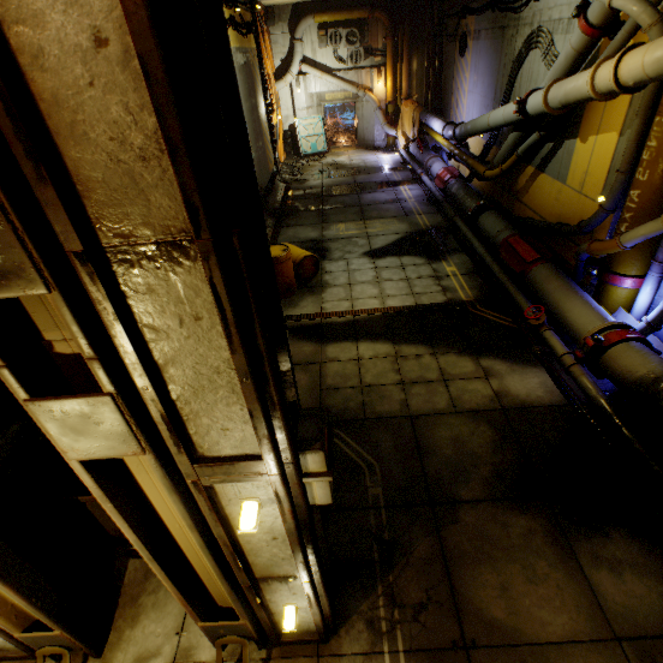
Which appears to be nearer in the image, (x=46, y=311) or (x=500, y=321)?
(x=46, y=311)

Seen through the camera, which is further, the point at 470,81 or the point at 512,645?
the point at 470,81

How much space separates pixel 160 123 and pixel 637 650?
5.80 metres

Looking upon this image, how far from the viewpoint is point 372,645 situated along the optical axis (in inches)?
160

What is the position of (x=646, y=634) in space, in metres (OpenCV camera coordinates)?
(3.15, 3.03, 3.93)

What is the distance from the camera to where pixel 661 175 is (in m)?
6.13

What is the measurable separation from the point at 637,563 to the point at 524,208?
367 inches

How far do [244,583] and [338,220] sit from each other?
40.0 feet

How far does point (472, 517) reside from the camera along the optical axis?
5.00m

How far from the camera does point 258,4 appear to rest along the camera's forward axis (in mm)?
16878

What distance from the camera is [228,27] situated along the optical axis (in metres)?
10.9

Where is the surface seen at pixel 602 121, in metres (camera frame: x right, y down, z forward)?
(5.41, -4.19, 7.50)

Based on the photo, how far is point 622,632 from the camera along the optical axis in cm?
397

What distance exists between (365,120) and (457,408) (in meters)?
20.9

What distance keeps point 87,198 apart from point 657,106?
8759mm

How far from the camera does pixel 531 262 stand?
8632mm

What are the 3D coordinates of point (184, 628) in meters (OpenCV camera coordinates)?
(-1.61, 3.25, 4.34)

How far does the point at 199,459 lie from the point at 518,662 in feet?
12.9

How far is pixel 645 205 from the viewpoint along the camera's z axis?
646 centimetres

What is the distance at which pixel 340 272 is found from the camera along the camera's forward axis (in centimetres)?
1059

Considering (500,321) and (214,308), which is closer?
(214,308)

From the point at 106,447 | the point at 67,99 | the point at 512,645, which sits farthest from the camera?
the point at 512,645

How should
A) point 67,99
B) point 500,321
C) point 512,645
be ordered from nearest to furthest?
point 67,99, point 512,645, point 500,321
